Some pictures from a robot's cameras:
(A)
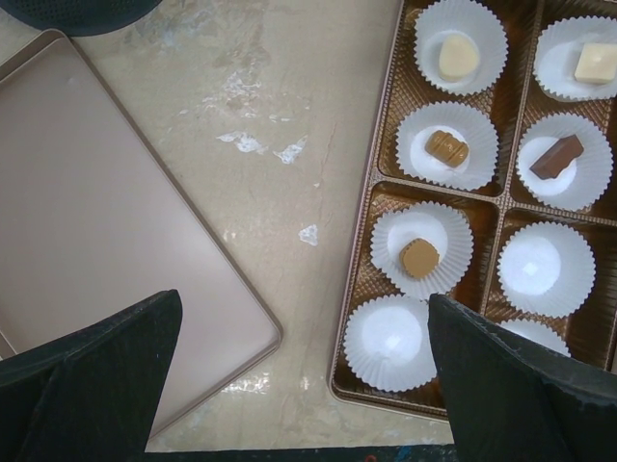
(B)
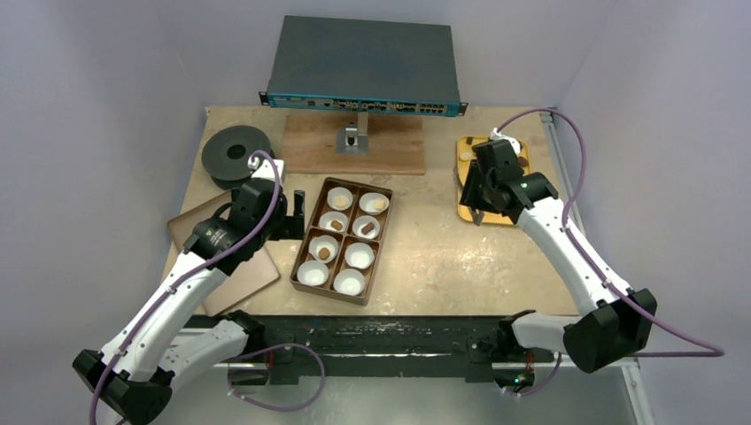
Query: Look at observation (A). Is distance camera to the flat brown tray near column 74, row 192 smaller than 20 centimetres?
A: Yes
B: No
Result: B
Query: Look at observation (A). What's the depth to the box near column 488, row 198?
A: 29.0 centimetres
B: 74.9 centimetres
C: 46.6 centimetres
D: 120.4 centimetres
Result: A
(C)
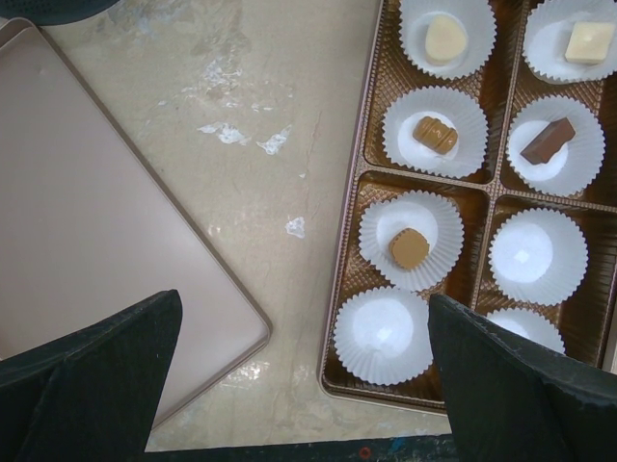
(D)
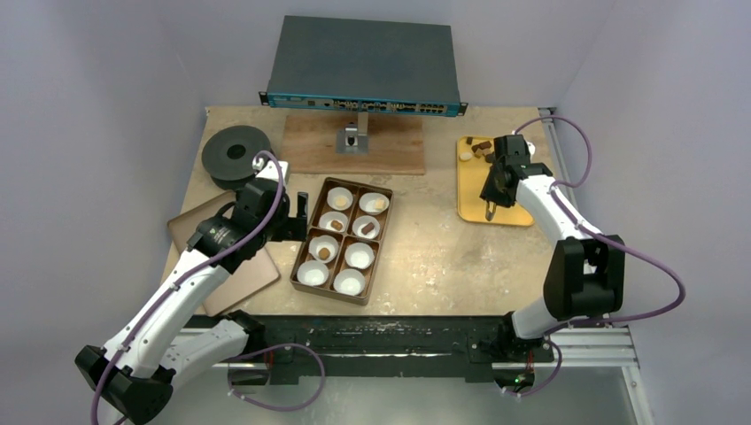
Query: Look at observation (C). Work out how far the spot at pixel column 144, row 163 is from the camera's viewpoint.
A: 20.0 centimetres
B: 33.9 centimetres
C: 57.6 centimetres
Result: B
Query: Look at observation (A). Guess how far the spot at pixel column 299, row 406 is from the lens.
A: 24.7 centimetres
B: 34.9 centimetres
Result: B
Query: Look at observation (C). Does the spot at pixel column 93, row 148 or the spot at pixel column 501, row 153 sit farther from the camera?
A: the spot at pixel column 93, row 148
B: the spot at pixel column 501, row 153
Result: A
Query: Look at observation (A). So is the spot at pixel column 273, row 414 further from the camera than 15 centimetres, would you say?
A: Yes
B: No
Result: A
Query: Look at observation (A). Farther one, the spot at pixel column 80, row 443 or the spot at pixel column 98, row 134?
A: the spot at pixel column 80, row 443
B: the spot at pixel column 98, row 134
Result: B
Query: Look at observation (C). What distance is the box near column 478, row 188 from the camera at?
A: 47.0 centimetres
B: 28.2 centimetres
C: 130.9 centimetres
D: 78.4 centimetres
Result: B
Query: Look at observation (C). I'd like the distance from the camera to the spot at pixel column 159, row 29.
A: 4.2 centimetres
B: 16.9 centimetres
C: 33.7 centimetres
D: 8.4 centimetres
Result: C
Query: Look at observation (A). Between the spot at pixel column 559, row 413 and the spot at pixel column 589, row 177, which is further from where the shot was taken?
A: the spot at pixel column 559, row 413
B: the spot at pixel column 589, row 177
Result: B
